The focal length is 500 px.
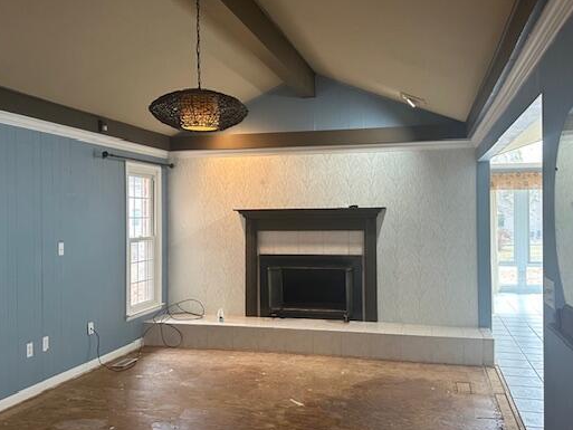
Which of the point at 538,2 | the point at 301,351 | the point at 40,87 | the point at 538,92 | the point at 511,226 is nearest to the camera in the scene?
the point at 538,2

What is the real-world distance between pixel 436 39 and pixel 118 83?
9.22 feet

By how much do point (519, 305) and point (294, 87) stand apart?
5.40 metres

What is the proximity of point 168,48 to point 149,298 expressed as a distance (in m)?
3.17

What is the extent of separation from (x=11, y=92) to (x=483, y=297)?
4.95 m

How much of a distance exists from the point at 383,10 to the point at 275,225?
11.0 feet

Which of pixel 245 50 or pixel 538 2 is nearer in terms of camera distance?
pixel 538 2

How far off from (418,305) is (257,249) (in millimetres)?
1964

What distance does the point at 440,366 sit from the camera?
501cm

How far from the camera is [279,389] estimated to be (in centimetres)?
436

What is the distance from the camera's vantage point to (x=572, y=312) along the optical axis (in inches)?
75.0

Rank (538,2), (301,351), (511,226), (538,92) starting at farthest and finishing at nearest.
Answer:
(511,226)
(301,351)
(538,92)
(538,2)

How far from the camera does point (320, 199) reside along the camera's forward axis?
19.3 feet

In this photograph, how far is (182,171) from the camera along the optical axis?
6.28 m

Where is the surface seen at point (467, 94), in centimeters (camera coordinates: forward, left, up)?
(433, -156, 104)

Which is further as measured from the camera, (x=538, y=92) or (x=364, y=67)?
(x=364, y=67)

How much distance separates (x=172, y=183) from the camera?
6.31m

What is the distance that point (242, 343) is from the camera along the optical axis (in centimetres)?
562

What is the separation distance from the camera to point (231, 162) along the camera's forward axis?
6141 mm

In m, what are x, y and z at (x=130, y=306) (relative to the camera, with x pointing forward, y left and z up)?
(5.64, 1.77, -1.04)

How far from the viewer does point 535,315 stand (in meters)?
7.38

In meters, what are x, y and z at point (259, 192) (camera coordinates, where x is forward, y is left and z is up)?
(6.04, 0.33, 0.27)

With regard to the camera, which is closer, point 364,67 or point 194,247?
point 364,67
